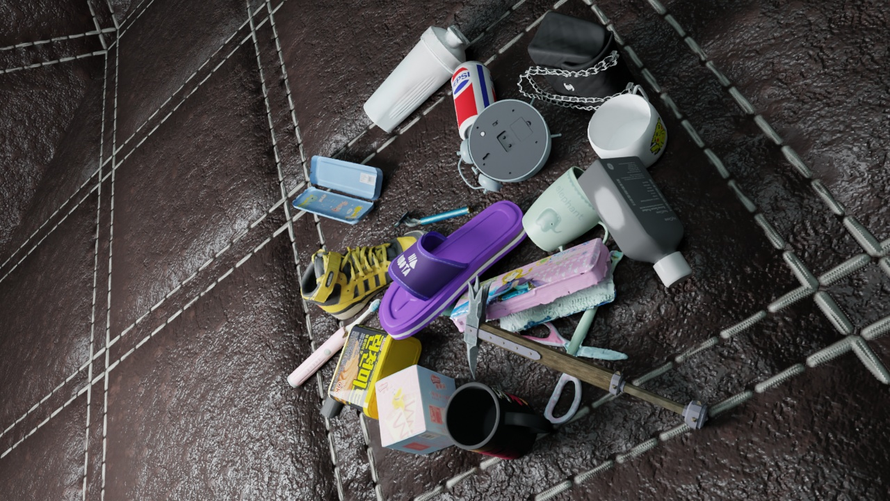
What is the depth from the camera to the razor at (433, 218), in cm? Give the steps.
Edges: (398, 220), (470, 213)
Actual span across the view ≈ 12.0 cm
Span in the image = sqrt((470 - 398)^2 + (220 - 213)^2) = 72 px
Focal length ≈ 640 px
Distance from the camera = focal length * actual span / span in the image = 640 * 12.0 / 72 = 106.7 cm
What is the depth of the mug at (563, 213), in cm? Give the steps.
Edges: (525, 232), (587, 197)
Actual span across the view ≈ 9.7 cm
Span in the image = sqrt((587 - 525)^2 + (232 - 197)^2) = 71 px
Distance from the camera = focal length * actual span / span in the image = 640 * 9.7 / 71 = 87.4 cm
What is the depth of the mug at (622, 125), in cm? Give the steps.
Edges: (606, 100), (648, 167)
Actual span across the view ≈ 10.8 cm
Span in the image = sqrt((648 - 606)^2 + (167 - 100)^2) = 79 px
Distance from the camera = focal length * actual span / span in the image = 640 * 10.8 / 79 = 87.5 cm
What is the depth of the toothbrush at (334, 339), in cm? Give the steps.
Edges: (290, 385), (380, 300)
Actual span across the view ≈ 21.2 cm
Span in the image = sqrt((380 - 290)^2 + (385 - 300)^2) = 124 px
Distance from the camera = focal length * actual span / span in the image = 640 * 21.2 / 124 = 109.4 cm
